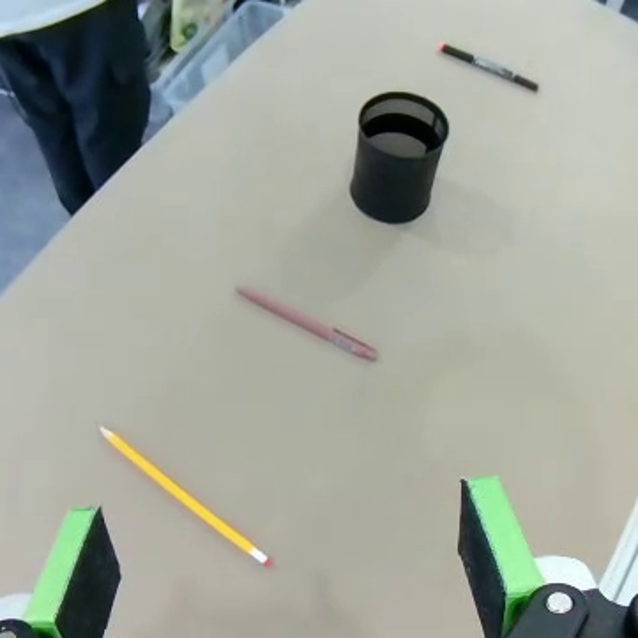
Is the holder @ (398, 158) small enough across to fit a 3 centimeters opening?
No
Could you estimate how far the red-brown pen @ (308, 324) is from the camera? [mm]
572 millimeters
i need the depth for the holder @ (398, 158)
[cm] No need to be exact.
53 centimeters
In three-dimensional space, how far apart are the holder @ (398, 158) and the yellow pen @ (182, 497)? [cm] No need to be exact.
34 centimeters
